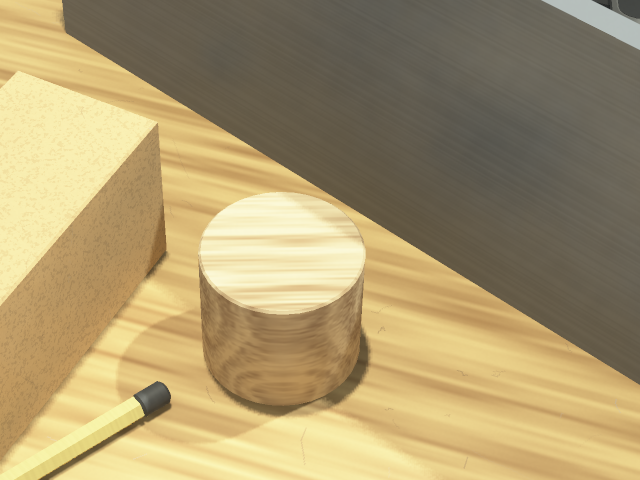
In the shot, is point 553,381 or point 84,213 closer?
point 84,213

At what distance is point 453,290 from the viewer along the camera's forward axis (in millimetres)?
514

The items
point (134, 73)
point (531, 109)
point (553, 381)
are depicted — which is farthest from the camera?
point (134, 73)

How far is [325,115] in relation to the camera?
0.519 metres

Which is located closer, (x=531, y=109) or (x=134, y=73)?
(x=531, y=109)

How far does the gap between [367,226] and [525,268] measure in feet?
0.207

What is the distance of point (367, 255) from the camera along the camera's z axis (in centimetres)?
52.4

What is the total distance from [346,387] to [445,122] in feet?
0.283

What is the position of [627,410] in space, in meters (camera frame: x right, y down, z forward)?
(0.093, 0.052, 0.482)

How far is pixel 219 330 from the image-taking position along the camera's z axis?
1.528ft

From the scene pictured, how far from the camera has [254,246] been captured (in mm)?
465

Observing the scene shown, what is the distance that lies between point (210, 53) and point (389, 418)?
5.76 inches

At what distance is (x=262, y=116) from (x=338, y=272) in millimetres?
102

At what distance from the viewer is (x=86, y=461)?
465mm

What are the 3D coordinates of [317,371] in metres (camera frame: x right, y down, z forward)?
(-0.001, 0.039, 0.472)

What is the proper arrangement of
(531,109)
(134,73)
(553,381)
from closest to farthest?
(531,109), (553,381), (134,73)

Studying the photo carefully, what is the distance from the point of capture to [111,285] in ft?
1.614

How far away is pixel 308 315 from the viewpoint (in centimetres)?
45.1

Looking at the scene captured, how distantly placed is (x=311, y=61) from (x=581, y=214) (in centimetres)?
10.3

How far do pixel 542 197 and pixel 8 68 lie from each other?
8.63 inches

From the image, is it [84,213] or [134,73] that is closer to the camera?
[84,213]

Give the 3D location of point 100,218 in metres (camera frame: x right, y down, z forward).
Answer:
(-0.065, -0.006, 0.468)

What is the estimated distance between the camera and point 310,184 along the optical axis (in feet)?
1.791
